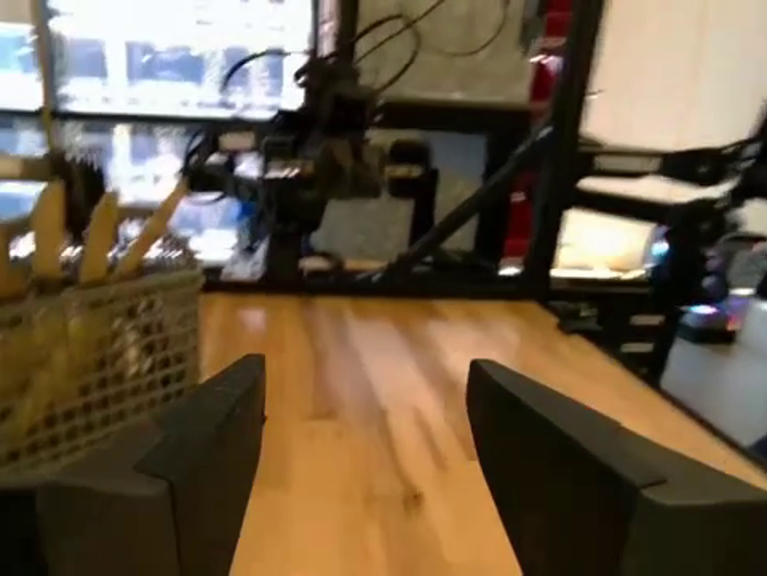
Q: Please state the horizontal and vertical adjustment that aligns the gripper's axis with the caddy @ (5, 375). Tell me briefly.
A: Move 8 inches left and 4 inches down.
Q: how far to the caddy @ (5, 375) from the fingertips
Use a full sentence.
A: The straight-line distance between the gripper tips and the caddy @ (5, 375) is 11 inches.
